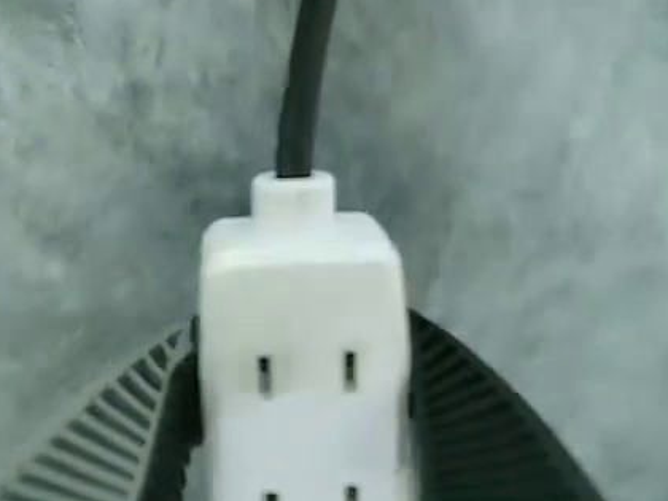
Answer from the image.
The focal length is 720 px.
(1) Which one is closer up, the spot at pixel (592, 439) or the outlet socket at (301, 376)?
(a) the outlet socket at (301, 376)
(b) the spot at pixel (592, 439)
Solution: a
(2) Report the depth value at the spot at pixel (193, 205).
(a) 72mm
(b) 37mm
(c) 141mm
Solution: c
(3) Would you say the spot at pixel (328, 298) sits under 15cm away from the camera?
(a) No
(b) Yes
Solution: b
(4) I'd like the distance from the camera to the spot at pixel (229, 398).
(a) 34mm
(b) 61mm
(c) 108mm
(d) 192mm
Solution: c
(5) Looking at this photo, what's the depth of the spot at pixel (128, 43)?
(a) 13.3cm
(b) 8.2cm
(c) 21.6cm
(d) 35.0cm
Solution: a
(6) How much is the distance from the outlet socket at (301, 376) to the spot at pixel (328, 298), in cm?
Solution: 1.3cm
